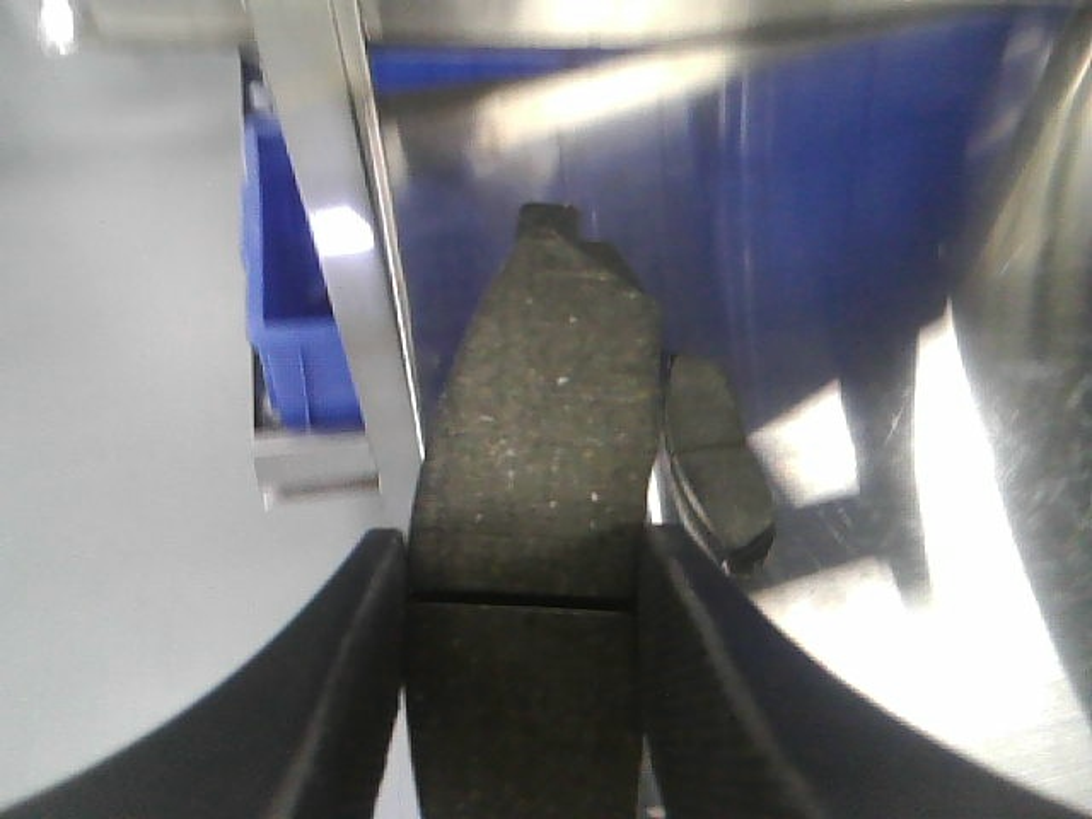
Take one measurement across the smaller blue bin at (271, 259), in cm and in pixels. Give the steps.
True span ≈ 31.8 cm
Edges: (245, 166), (320, 428)
Span in pixels = sqrt((320 - 245)^2 + (428 - 166)^2) = 273 px
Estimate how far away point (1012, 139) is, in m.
0.527
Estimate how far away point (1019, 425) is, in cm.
38.2
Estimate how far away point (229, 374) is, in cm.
143.5
